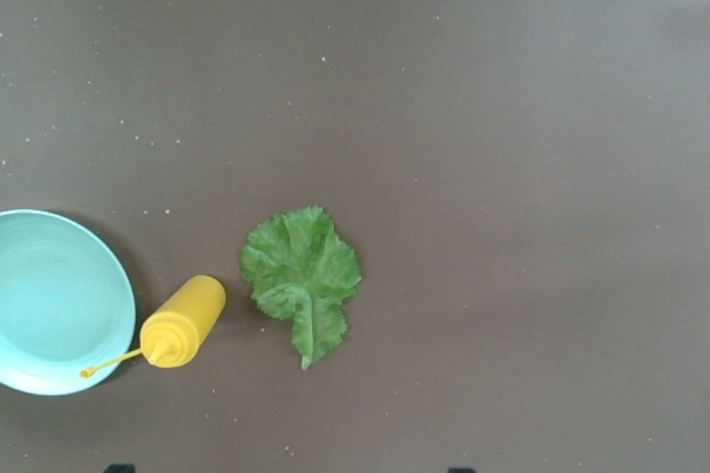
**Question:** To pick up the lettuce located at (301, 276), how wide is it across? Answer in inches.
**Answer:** approx. 4.3 inches

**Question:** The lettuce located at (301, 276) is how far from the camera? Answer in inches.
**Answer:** approx. 21.6 inches

